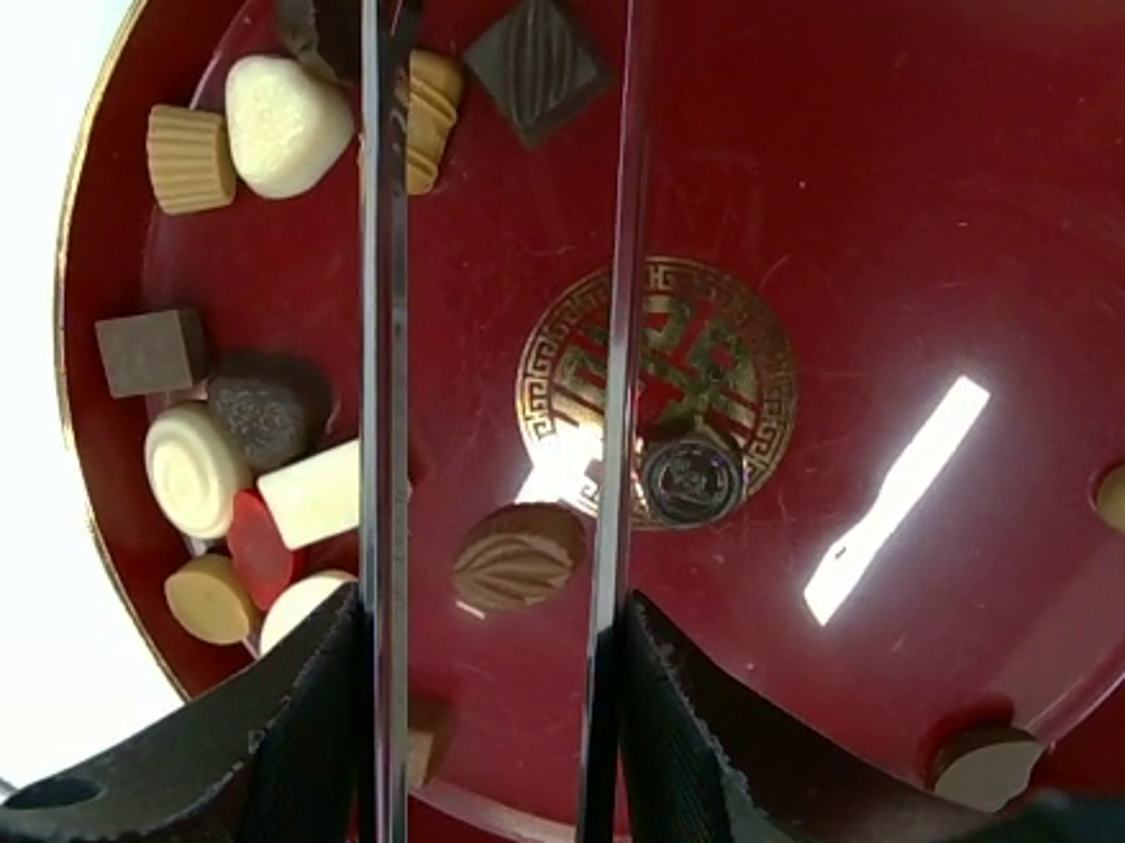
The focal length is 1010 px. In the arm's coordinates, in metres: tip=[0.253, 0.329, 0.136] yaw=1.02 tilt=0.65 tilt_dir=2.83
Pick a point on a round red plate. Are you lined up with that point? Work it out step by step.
Round red plate: at (985, 152)
Spot straight below the gripper: (579, 454)
Gap right in the picture ≈ 0.090 m
Gap up in the picture ≈ 0.074 m
Picture right, in the arm's axes = (cos(yaw), sin(yaw)) = (cos(1.02), sin(1.02)) = (0.523, 0.852)
Picture up, in the arm's axes = (-sin(yaw), cos(yaw)) = (-0.852, 0.523)
Move = gap right × picture right + gap up × picture up = 0.090 × (0.523, 0.852) + 0.074 × (-0.852, 0.523) = (-0.016, 0.115) m
Target = tip + move = (0.253, 0.329) + (-0.016, 0.115) = (0.237, 0.444) m
Distance to move = √((-0.016)² + 0.115²) = 0.116 m
Lined up (within 0.02 m)? 0.116 ≥ 0.02, so no
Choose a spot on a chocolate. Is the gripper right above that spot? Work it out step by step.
Chocolate: at (536, 62)
Spot straight below the gripper: (579, 454)
Gap right in the picture ≈ -0.010 m
Gap up in the picture ≈ 0.093 m
Picture right, in the arm's axes = (cos(yaw), sin(yaw)) = (cos(1.02), sin(1.02)) = (0.523, 0.852)
Picture up, in the arm's axes = (-sin(yaw), cos(yaw)) = (-0.852, 0.523)
Move = gap right × picture right + gap up × picture up = -0.010 × (0.523, 0.852) + 0.093 × (-0.852, 0.523) = (-0.084, 0.040) m
Target = tip + move = (0.253, 0.329) + (-0.084, 0.040) = (0.169, 0.369) m
Distance to move = √((-0.084)² + 0.040²) = 0.093 m
Lined up (within 0.02 m)? 0.093 ≥ 0.02, so no
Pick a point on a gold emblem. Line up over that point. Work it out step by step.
Gold emblem: at (718, 365)
Spot straight below the gripper: (579, 454)
Gap right in the picture ≈ 0.034 m
Gap up in the picture ≈ 0.025 m
Picture right, in the arm's axes = (cos(yaw), sin(yaw)) = (cos(1.02), sin(1.02)) = (0.523, 0.852)
Picture up, in the arm's axes = (-sin(yaw), cos(yaw)) = (-0.852, 0.523)
Move = gap right × picture right + gap up × picture up = 0.034 × (0.523, 0.852) + 0.025 × (-0.852, 0.523) = (-0.004, 0.042) m
Target = tip + move = (0.253, 0.329) + (-0.004, 0.042) = (0.249, 0.371) m
Distance to move = √((-0.004)² + 0.042²) = 0.042 m
Already lined up (within 0.02 m)? 0.042 ≥ 0.02, so no
